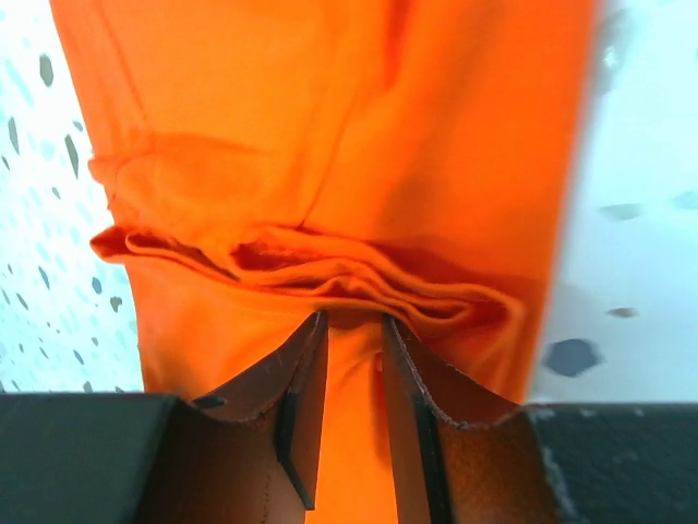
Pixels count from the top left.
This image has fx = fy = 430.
Q1. How far back from the surface at column 622, row 121 is the surface at column 493, row 203 along the optical axis in cm? Round it. Digits only.
A1. 2

Q2. How far back from the surface at column 558, row 197 is the surface at column 275, row 193 along the optical axis in cm? Round it. Digits only.
A2. 4

Q3. How far back from the surface at column 513, row 486 is the surface at column 175, row 169 along the optical axis in cm? Round it. Digits only.
A3. 13

Q4. Compute the depth of the surface at column 375, row 380 in camera coordinates. I need it in cm. Round it. Digits only.
A4. 16

